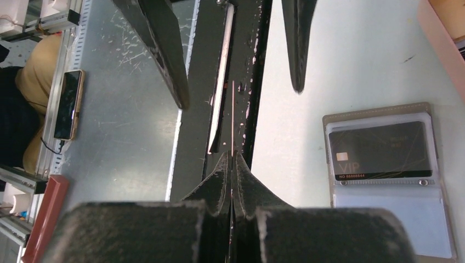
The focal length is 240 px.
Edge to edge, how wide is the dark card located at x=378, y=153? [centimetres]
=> 5.2cm
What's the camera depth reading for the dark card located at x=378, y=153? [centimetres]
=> 24.1cm
